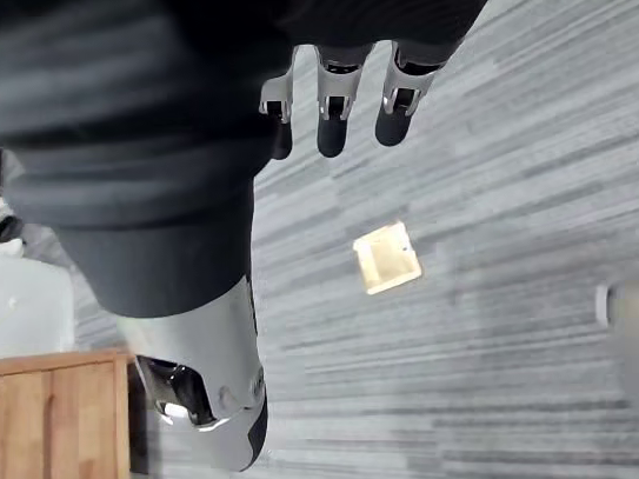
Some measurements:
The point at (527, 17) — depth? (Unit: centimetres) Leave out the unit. 59.8
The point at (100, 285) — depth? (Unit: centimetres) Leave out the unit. 6.4
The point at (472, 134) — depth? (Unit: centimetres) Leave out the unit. 61.6
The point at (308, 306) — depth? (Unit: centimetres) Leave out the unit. 75.1
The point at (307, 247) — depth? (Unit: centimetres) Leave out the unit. 77.9
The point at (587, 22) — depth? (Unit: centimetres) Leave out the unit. 55.0
